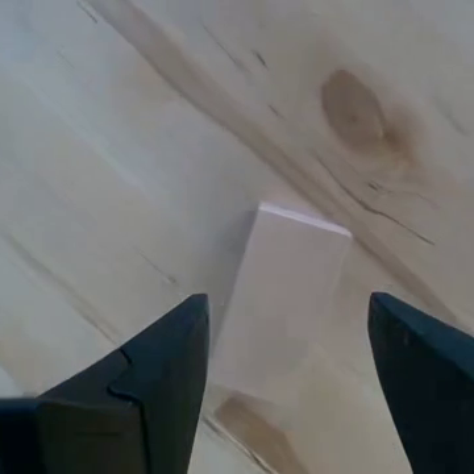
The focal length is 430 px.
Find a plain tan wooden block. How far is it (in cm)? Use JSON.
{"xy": [290, 269], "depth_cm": 13.2}
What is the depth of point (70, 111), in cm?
14.0
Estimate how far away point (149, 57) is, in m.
0.135
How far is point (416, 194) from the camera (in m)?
0.136
